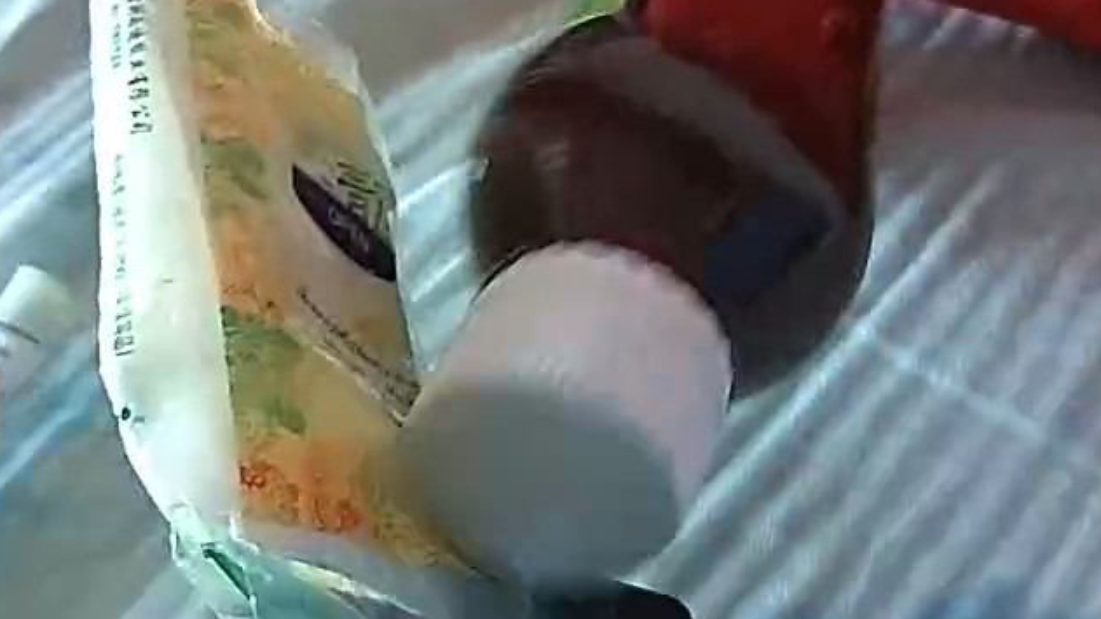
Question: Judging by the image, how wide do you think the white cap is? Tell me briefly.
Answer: 1.1 inches, roughly.

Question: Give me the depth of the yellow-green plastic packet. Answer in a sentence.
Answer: It's about 3.9 inches away.

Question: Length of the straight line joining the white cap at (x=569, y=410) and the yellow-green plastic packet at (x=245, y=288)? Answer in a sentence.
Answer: The distance is about 1.2 inches.

